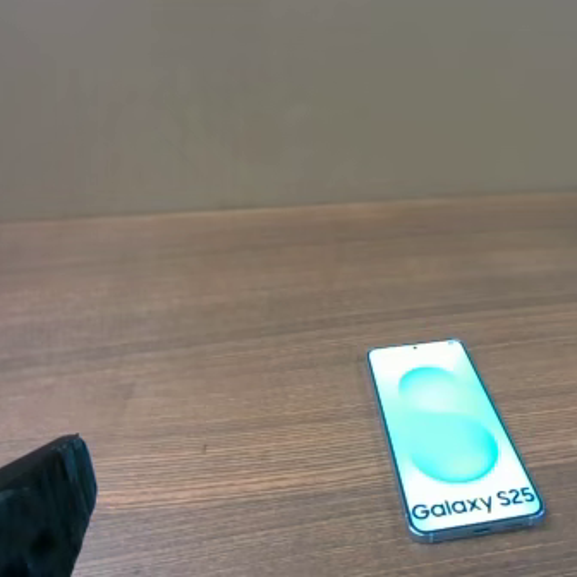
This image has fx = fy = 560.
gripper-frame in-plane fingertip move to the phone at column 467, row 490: 51 millimetres to the right; 159 millimetres down
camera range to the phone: 290 millimetres
